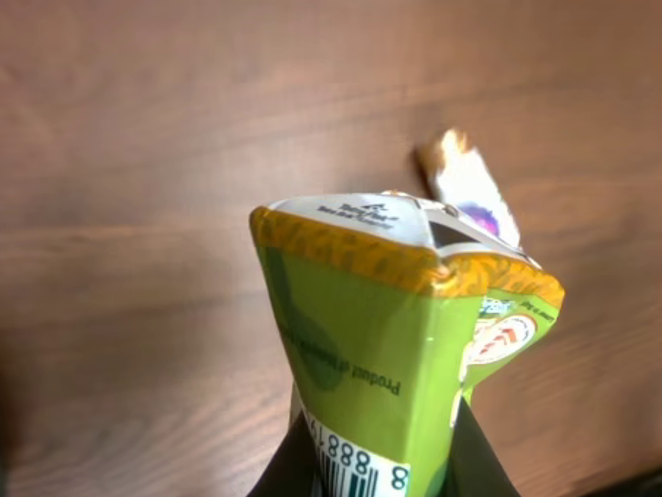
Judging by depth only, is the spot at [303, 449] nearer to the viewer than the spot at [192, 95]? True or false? true
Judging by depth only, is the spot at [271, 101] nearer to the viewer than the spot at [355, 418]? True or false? false
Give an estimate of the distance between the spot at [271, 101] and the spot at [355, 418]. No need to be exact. 40 cm
